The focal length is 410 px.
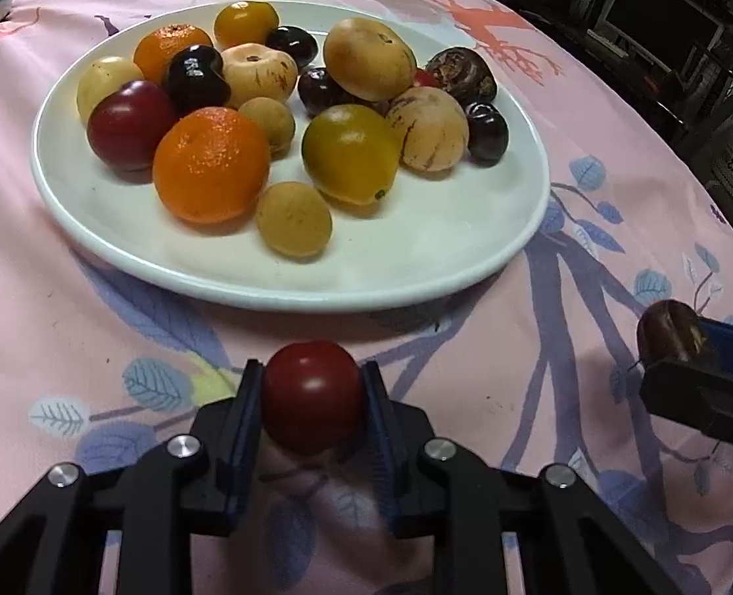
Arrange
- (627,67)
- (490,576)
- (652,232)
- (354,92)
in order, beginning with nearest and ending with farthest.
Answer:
(490,576) < (354,92) < (652,232) < (627,67)

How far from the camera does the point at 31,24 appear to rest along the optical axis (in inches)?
9.25

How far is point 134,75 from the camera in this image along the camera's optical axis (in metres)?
0.15

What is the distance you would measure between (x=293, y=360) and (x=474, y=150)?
148 mm

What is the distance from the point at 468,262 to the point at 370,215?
0.173ft

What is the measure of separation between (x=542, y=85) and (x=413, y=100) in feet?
0.73

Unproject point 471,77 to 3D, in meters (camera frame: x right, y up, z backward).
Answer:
(0.064, 0.125, -0.204)

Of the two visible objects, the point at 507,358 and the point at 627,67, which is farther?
the point at 627,67

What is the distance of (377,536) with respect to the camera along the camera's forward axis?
10.6cm

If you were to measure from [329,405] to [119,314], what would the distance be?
7.6 centimetres

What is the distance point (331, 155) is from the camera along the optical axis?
144 millimetres

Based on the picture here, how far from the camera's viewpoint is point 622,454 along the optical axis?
14.0cm

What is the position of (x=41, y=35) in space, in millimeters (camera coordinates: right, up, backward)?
(-296, 245, -224)

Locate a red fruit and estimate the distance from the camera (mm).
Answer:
(312, 398), 104 mm

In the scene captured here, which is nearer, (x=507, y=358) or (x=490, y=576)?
(x=490, y=576)

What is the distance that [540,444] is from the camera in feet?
0.44

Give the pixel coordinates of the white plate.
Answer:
(100, 221)

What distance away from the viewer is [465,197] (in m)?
0.19

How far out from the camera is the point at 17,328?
0.11 m
